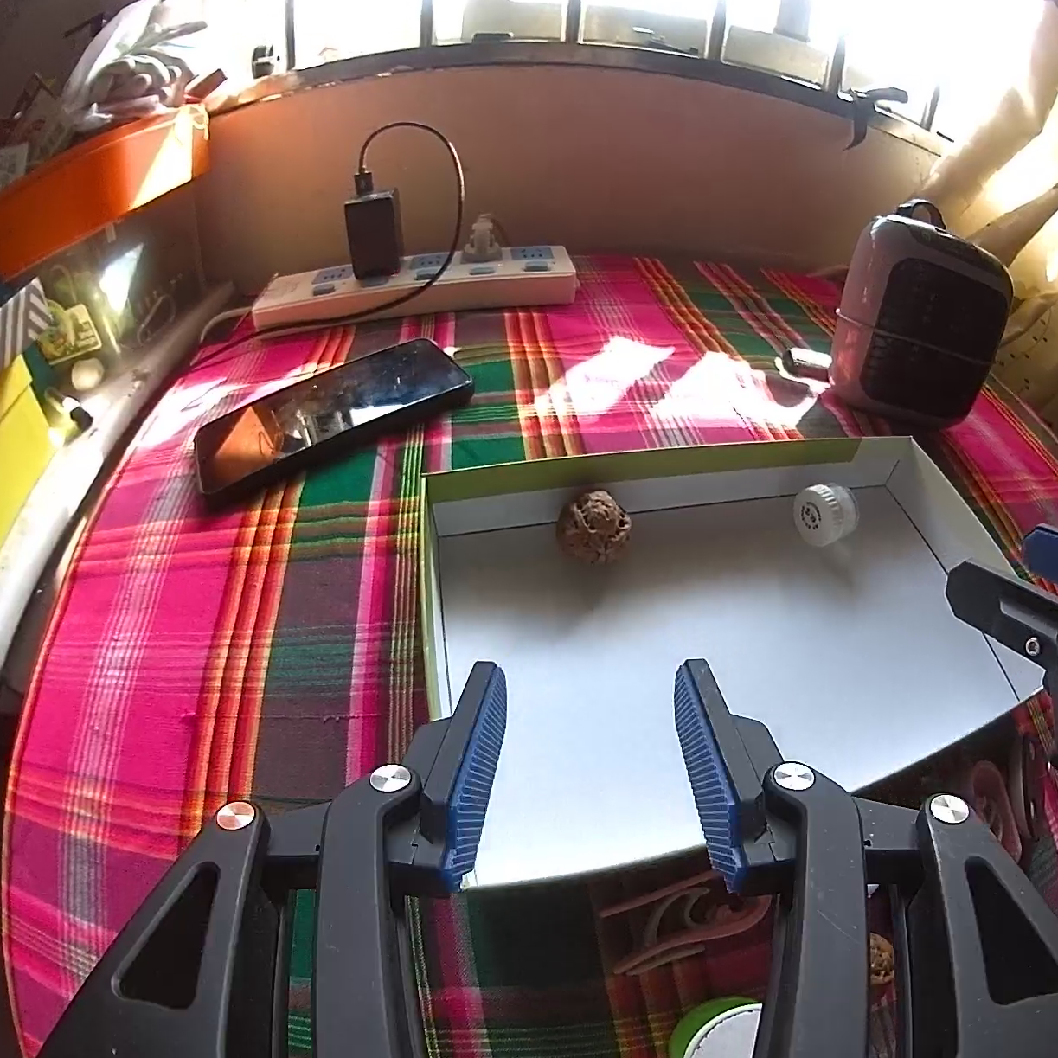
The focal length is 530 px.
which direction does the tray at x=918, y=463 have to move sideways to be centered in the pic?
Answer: left
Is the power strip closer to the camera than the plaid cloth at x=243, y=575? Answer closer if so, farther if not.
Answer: farther
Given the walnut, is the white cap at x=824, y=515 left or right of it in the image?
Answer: right
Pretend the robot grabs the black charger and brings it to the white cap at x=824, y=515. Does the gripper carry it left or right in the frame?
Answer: right
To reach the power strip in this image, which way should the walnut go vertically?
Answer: up
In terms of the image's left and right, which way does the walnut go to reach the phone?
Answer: left
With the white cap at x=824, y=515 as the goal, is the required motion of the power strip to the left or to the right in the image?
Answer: right
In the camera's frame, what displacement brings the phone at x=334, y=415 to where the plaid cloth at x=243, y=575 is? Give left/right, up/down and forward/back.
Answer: left 17 mm / down 81 mm / back 56 mm
